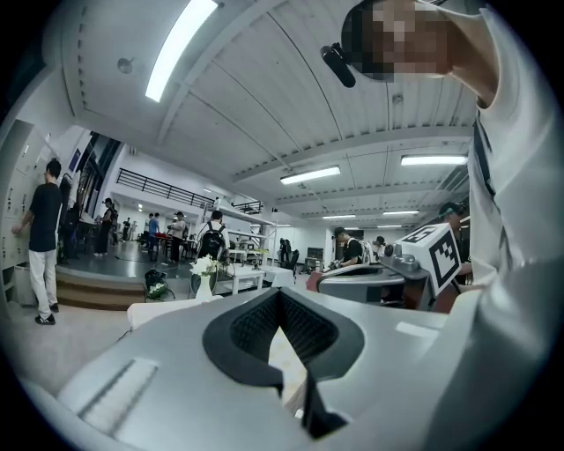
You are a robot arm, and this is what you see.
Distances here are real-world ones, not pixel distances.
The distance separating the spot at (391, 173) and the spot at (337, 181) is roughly 129 cm.
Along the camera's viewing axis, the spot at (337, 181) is 314 cm out.
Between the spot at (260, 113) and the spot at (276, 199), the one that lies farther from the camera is the spot at (276, 199).
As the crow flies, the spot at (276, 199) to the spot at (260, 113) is 320 cm.
